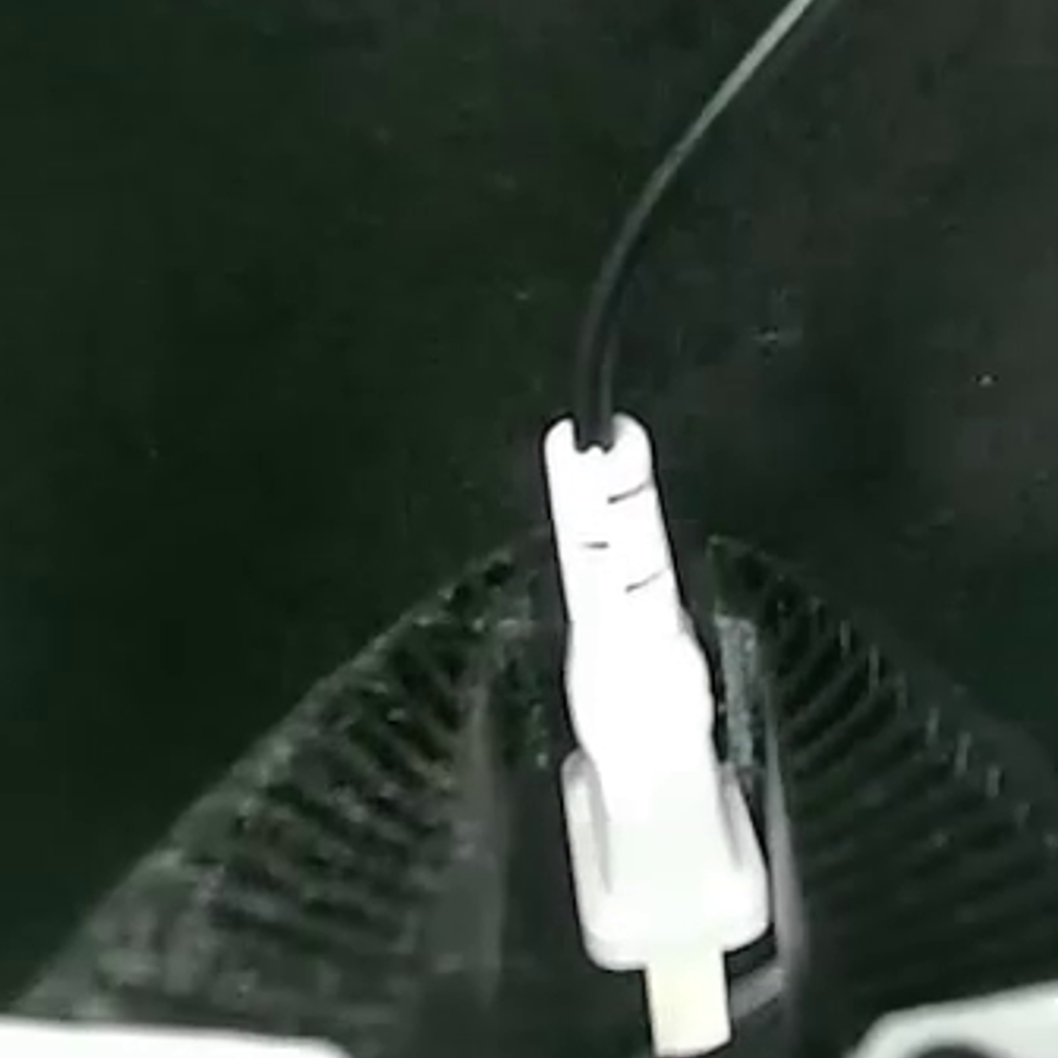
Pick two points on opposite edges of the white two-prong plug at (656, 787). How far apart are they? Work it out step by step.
True size: about 5.3 cm
Edge pixels: (607, 445), (695, 1056)
Size in pixels = sqrt((695 - 607)^2 + (1056 - 445)^2) = 617 px
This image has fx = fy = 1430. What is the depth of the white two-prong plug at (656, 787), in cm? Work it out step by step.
Depth = focal length * true size / size in pixels = 1430 * 5.3 / 617 = 12.3 cm
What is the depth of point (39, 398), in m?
0.145
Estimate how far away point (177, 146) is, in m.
0.142
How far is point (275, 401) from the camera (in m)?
0.144
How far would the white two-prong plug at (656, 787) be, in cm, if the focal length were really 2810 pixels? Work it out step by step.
Depth = focal length * true size / size in pixels = 2810 * 5.3 / 617 = 24.1 cm
